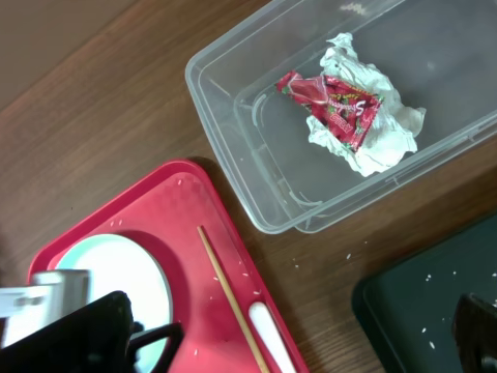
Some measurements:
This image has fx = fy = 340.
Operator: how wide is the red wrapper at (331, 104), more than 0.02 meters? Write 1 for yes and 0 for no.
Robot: 1
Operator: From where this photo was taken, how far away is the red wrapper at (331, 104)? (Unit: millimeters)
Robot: 338 millimeters.
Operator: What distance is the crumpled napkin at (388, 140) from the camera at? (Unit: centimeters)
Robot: 31.6 centimeters.
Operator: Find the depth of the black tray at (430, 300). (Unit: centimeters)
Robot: 32.7 centimeters.
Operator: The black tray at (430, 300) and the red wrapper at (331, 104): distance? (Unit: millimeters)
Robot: 217 millimeters.
